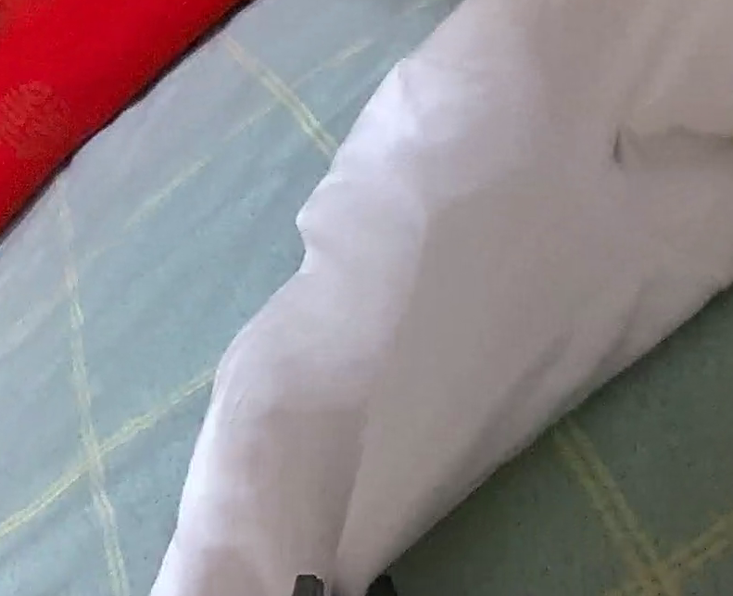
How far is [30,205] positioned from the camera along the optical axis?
0.44 metres

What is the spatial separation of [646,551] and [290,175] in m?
0.21

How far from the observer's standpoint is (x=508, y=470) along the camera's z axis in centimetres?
16.3

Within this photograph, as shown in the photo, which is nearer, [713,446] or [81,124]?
[713,446]

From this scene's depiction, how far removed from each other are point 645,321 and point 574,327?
0.063 feet

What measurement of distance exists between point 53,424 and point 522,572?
0.724 feet

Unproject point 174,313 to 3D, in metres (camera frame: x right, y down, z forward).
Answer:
(-0.078, 0.005, 0.276)

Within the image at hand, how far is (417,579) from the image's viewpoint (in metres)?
0.16

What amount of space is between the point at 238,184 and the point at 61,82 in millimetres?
199

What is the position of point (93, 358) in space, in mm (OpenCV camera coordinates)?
(-122, 24, 291)

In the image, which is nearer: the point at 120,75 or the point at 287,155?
the point at 287,155

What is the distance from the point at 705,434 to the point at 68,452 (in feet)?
0.78

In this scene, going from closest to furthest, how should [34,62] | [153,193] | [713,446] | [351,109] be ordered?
[713,446], [351,109], [153,193], [34,62]

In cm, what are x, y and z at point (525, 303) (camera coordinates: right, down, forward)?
(3.7, 0.1, 15.8)

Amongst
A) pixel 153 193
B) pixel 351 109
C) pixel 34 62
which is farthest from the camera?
pixel 34 62

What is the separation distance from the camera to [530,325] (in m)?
0.16

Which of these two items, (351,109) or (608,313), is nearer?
(608,313)

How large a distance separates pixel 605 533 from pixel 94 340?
240 mm

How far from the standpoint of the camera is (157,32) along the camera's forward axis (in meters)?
0.42

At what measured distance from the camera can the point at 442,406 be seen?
14.9 cm

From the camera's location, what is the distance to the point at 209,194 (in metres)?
0.32

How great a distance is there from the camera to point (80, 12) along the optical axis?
0.41 meters

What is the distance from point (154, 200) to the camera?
342 mm
